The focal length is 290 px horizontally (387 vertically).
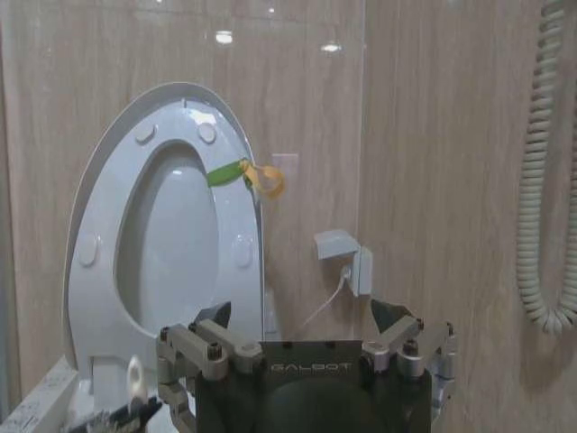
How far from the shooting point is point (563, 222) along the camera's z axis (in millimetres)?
277

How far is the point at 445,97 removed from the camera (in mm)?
489

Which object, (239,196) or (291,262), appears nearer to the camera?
(239,196)

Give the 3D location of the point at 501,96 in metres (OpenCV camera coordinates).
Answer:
(0.271, -0.120, 0.371)

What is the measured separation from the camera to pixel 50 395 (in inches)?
22.21

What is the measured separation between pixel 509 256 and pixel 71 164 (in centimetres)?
106.7

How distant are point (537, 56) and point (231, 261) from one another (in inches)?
19.57

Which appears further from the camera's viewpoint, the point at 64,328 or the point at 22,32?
the point at 22,32

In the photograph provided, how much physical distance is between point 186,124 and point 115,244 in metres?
0.230

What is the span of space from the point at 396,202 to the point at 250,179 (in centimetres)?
33.8

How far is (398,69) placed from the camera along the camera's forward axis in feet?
2.208

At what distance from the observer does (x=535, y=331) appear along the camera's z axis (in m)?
0.318

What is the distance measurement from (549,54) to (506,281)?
19.5 centimetres

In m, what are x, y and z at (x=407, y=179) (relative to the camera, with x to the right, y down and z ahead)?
(0.248, -0.066, 0.623)

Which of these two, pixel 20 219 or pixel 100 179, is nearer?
pixel 100 179

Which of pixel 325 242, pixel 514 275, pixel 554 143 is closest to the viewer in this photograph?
pixel 554 143

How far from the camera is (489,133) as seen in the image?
390mm

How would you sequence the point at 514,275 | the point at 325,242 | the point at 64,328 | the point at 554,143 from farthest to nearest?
the point at 325,242 → the point at 64,328 → the point at 514,275 → the point at 554,143

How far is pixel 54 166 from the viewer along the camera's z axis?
0.853 metres

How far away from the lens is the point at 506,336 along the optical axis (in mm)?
355

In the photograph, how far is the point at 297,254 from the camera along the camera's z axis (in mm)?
936

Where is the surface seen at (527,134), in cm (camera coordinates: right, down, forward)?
(24.9, -6.7, 30.3)

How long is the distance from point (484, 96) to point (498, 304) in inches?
8.38
